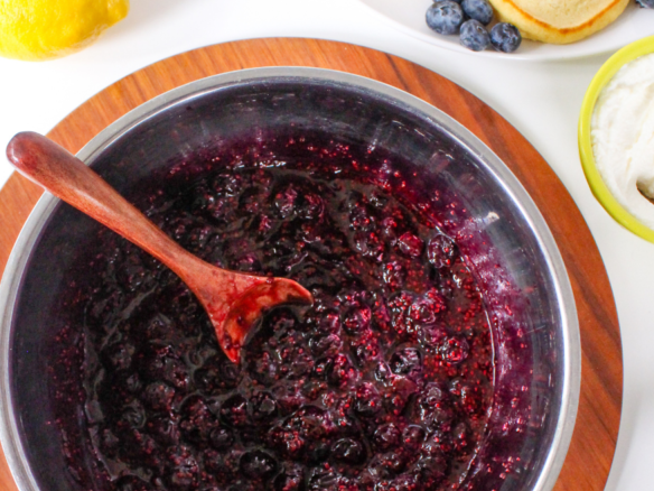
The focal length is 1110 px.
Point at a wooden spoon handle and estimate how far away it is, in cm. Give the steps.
Pixel: (96, 200)
Edges: (13, 139), (197, 283)
Size in the image = √((197 − 13)² + (283 − 139)²) = 234 px
Physical size ≈ 8.1 cm
Distance from the camera = focal length × physical size ÷ size in the image = 1110 × 8.1 ÷ 234 = 38.4 cm
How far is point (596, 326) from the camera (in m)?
0.445
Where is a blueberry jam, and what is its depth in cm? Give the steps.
Pixel: (296, 381)
Edges: (87, 485), (457, 247)
Size in the image = √((457 − 87)² + (485 − 247)²) = 440 px
Physical size ≈ 17.0 cm
Distance from the camera = focal length × physical size ÷ size in the image = 1110 × 17.0 ÷ 440 = 42.9 cm
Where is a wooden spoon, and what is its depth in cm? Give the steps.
Pixel: (134, 227)
Edges: (11, 139), (260, 314)
Size in the image = √((260 − 11)² + (314 − 139)²) = 304 px
Physical size ≈ 11.0 cm
Distance from the camera = focal length × physical size ÷ size in the image = 1110 × 11.0 ÷ 304 = 40.2 cm
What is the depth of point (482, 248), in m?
0.430
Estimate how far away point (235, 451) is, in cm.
42.7
